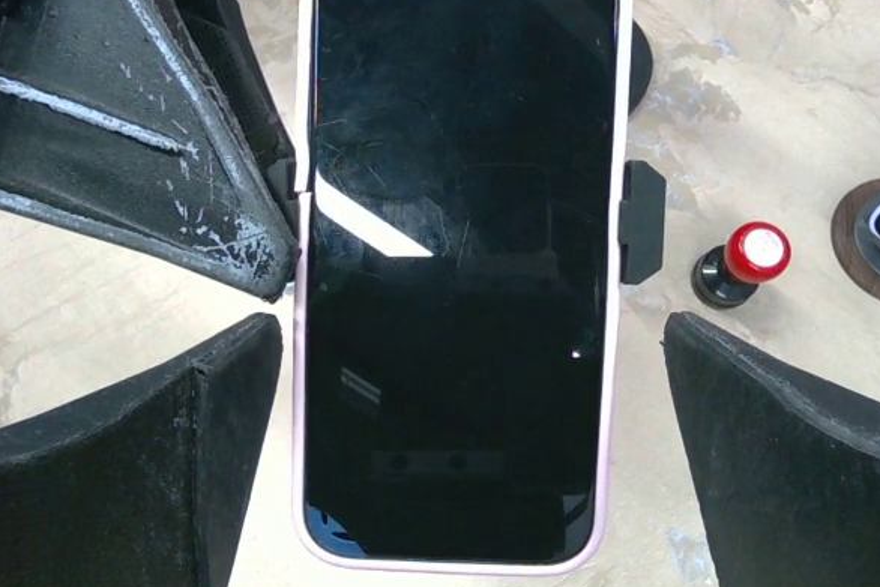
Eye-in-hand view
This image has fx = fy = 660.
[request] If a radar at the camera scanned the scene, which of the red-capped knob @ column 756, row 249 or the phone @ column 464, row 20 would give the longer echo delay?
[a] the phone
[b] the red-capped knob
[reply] b
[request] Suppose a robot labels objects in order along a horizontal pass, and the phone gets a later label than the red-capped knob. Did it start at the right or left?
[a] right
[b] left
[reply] a
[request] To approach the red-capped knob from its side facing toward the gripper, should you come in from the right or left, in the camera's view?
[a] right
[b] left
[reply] b
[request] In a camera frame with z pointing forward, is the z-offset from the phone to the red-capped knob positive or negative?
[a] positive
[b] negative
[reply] a
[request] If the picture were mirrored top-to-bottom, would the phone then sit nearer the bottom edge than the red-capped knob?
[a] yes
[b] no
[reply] a
